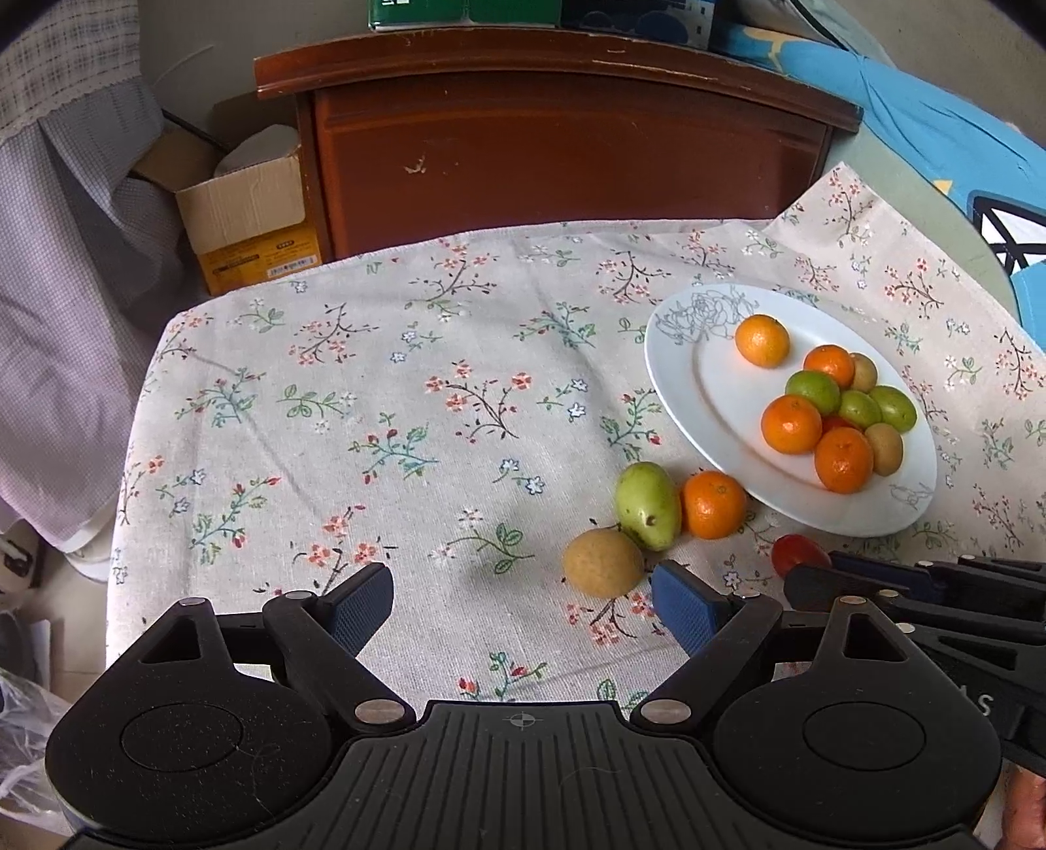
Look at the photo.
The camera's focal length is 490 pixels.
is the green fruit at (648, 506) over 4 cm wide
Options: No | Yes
No
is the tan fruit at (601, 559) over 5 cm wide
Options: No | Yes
No
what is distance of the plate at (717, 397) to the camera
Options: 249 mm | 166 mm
249 mm
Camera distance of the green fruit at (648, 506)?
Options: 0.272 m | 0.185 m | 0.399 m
0.185 m
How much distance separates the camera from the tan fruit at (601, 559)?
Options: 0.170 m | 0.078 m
0.170 m
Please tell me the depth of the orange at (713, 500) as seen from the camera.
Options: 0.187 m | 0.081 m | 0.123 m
0.187 m
